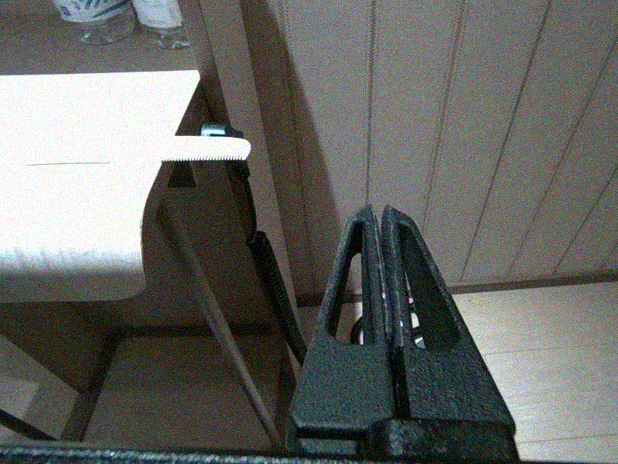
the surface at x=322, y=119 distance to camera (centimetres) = 65
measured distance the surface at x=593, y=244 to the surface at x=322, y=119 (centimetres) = 72
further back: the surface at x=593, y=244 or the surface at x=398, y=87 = surface at x=593, y=244
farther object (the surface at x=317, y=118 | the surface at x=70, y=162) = surface at x=317, y=118
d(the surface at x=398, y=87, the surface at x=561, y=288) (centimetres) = 75
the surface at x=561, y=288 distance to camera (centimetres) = 102
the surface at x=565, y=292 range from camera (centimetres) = 101
